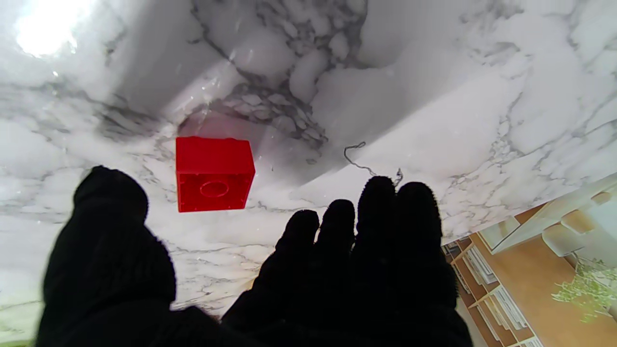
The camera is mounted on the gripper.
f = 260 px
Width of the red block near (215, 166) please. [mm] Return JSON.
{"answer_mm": 31}
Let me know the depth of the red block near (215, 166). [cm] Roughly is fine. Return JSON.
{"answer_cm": 11}
